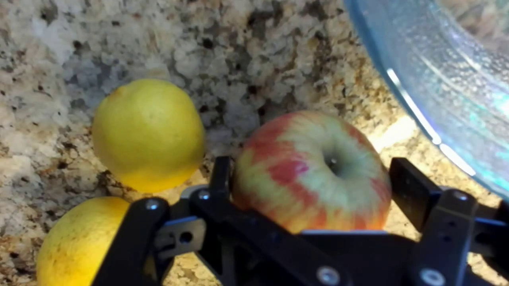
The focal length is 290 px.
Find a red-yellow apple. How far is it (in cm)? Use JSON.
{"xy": [294, 171], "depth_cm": 12.3}
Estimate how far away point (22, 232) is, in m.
0.230
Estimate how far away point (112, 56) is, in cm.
17.2
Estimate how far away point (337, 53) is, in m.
0.170
